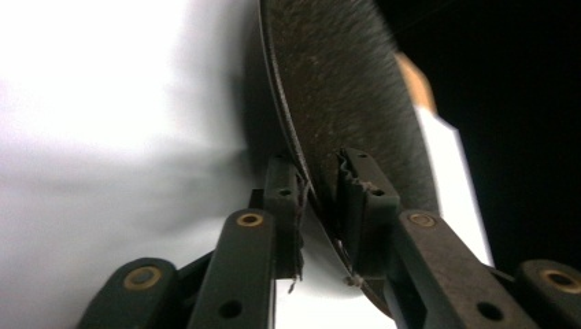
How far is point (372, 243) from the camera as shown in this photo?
0.08 m

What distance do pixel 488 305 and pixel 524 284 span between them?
1.3 cm

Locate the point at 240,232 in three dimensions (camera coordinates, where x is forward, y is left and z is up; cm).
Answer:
(6.5, 1.1, -1.5)

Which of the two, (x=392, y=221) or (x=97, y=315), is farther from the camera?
(x=392, y=221)

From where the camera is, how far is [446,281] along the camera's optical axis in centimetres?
5.2

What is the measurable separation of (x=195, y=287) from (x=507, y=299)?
5.9cm

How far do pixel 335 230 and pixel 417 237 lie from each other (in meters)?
0.04

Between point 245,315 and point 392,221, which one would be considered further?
point 392,221

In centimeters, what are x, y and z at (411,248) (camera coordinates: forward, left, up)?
(6.3, -2.6, -1.8)

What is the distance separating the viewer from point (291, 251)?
0.08 m

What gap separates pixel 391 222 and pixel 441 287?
0.03 metres

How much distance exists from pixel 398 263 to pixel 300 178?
39mm

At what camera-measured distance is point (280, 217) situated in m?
0.08

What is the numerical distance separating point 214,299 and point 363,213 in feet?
0.15

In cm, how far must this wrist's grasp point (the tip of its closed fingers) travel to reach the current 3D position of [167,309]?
7.2

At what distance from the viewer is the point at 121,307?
0.05m

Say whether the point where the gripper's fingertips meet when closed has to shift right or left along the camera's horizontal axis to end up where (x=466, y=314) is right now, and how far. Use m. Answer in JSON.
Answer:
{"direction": "right", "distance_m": 0.018}

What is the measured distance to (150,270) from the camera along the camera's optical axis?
55mm

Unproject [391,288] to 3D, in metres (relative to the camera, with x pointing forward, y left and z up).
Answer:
(0.075, -0.026, -0.032)

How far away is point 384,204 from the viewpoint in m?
0.08

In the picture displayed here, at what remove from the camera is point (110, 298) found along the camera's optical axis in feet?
0.16

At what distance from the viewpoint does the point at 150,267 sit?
0.06 m

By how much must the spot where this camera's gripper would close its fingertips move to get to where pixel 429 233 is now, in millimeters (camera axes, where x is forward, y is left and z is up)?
(-46, -21, -9)
